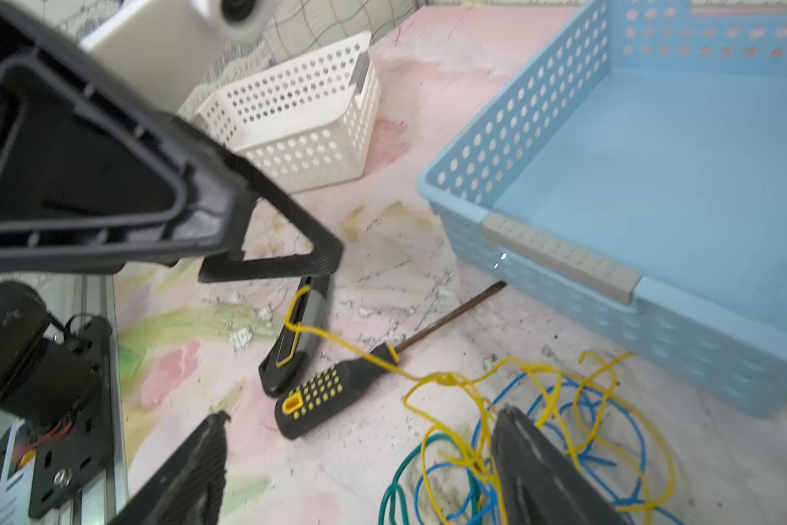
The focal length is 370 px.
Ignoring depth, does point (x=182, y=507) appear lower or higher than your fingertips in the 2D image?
lower
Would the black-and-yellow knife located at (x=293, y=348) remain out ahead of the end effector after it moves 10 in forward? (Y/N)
N
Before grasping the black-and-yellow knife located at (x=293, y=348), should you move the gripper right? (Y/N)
N
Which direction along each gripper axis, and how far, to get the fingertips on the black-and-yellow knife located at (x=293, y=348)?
left: 53 mm, down: 125 mm, forward: 154 mm
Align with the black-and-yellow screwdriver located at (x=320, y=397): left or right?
left
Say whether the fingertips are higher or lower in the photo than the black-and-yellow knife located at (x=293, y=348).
lower
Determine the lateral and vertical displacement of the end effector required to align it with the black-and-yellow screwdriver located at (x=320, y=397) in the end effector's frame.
left: 27 mm, down: 125 mm
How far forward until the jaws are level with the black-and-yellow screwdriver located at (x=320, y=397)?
around 112 mm
